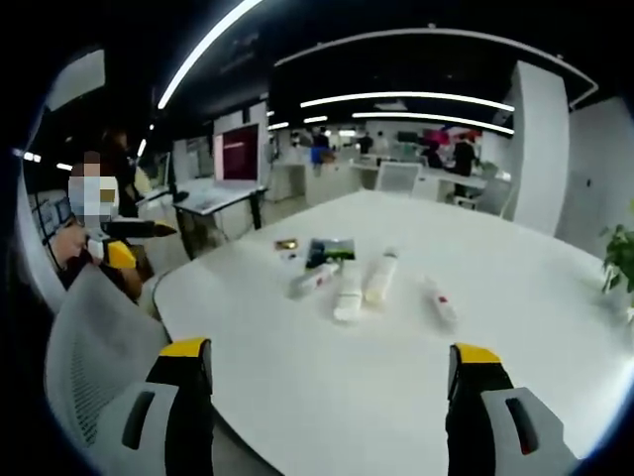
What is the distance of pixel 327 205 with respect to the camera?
36.66 inches

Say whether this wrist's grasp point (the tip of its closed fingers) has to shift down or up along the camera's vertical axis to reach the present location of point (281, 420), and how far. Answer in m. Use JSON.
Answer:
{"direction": "down", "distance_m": 0.146}

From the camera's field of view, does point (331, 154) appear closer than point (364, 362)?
No

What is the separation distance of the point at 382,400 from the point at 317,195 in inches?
122.73

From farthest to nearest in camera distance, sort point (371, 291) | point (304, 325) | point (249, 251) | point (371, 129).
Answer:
point (371, 129), point (249, 251), point (371, 291), point (304, 325)

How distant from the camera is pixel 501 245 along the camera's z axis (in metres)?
0.555

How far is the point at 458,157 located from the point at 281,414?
450.2 centimetres

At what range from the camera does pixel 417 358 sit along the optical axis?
25.2cm

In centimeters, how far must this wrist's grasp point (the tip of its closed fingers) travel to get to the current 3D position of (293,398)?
16.3

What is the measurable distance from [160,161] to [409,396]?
1.676 meters

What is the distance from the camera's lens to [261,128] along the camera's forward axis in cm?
60.9

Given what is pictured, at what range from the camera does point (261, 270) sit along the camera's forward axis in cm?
47.1

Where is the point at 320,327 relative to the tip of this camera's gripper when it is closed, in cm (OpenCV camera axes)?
(-2.7, 7.2, 19.0)

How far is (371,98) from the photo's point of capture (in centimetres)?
388.8

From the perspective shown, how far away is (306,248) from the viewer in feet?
1.857

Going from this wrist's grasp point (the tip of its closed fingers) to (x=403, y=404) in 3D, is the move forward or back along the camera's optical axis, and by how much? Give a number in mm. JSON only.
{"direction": "forward", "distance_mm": 65}

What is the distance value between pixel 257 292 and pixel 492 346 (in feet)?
1.480

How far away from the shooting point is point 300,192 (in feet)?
13.075

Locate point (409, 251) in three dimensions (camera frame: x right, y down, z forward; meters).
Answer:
(0.213, 0.010, 0.536)

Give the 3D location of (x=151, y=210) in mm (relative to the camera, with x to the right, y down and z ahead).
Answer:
(-1459, -301, 1227)

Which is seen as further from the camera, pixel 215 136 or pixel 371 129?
pixel 371 129

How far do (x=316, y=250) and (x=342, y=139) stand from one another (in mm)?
4627

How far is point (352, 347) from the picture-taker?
0.282m

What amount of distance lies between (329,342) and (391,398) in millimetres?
125

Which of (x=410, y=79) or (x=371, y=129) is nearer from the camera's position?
(x=410, y=79)

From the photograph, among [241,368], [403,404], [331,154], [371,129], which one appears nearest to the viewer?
[403,404]

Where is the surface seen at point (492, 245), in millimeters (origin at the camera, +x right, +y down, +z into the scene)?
(552, -8, 557)
